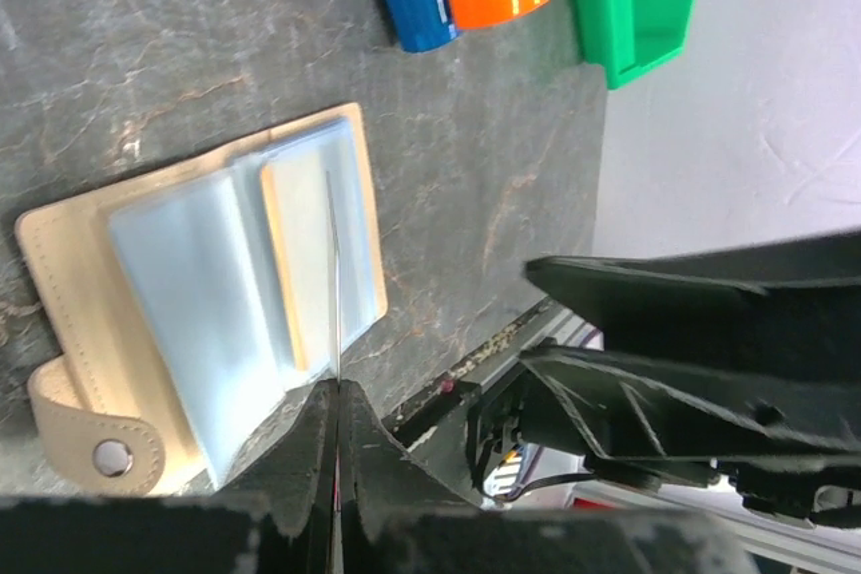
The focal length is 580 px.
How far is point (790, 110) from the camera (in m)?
0.576
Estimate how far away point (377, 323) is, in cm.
30.6
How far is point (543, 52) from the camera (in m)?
0.448
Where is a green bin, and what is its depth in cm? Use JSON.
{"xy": [626, 26], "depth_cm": 47.6}
